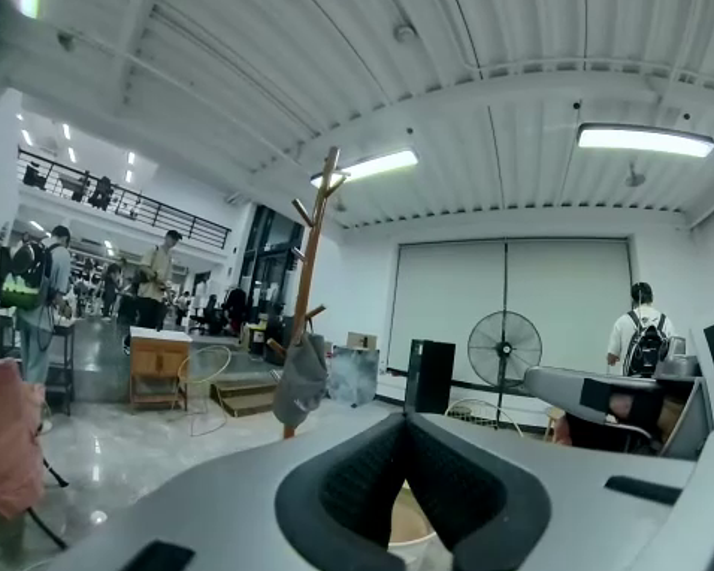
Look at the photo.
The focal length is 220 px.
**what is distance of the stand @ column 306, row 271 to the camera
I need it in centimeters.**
72.3 cm

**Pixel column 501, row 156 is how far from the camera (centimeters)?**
198.9 cm

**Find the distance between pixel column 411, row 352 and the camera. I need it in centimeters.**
274.6 cm

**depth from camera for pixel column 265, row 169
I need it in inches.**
119.3 in

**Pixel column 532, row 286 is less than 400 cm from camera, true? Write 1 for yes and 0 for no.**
1

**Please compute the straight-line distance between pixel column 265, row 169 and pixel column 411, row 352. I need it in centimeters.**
320.1 cm

